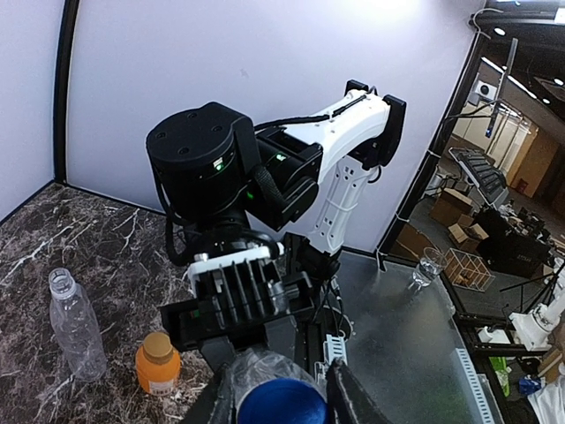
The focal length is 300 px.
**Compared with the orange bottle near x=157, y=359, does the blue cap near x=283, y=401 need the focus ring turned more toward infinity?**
no

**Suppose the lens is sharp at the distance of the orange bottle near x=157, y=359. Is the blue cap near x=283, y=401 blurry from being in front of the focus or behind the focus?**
in front of the focus

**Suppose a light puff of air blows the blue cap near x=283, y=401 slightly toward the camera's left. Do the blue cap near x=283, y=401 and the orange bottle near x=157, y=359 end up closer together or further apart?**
closer together

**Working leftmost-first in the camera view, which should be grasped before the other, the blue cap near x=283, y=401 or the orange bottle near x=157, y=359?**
the orange bottle

